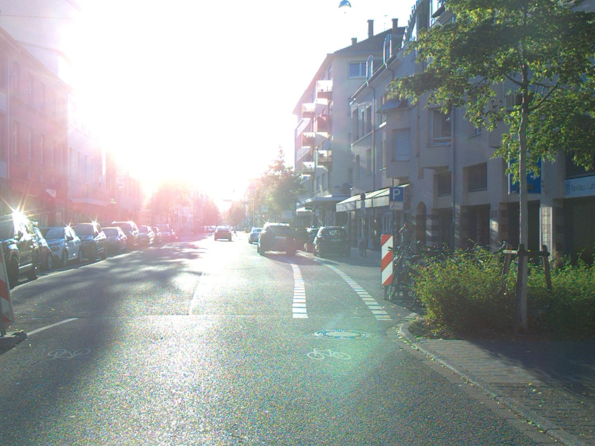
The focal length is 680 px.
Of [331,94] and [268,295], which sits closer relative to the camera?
[268,295]

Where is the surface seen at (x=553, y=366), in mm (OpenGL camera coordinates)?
(2806, -1499, -7626)

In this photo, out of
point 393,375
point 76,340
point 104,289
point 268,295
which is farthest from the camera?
point 104,289

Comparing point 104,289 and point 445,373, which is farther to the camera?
point 104,289

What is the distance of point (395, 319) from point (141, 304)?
4.73m

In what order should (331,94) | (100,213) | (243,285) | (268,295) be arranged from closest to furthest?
(268,295) → (243,285) → (100,213) → (331,94)

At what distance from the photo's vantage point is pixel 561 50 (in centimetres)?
944

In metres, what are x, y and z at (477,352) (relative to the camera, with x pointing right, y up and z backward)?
(2.19, -1.50, -8.40)

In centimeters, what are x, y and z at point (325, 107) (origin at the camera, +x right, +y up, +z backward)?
(273, 1069, -6621)

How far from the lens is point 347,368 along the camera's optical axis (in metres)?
7.36

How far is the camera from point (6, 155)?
31531mm

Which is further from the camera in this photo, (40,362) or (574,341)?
(574,341)

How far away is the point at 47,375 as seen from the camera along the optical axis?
22.8 feet

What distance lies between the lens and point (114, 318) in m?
11.0

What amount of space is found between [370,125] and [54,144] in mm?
20870

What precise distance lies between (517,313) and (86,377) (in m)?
6.09

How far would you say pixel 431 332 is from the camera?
395 inches

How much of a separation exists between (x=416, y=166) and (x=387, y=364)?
28.3 meters

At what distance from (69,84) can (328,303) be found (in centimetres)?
3971

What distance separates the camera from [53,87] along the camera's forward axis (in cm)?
3995

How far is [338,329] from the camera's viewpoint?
1021 cm

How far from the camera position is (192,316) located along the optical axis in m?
11.3

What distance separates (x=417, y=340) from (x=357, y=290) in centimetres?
736
